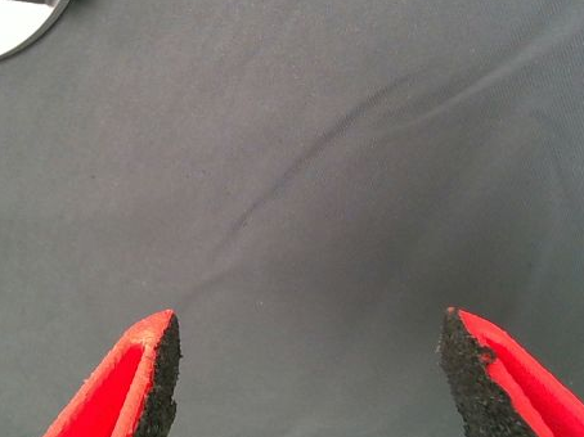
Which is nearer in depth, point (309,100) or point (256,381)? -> Point (309,100).
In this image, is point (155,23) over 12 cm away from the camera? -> Yes.
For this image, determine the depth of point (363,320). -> 23.8 cm.
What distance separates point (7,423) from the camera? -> 26.8 cm.
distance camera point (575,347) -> 23.7 cm.
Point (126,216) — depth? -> 22.5 cm.
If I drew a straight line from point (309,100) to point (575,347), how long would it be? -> 16.9 cm.
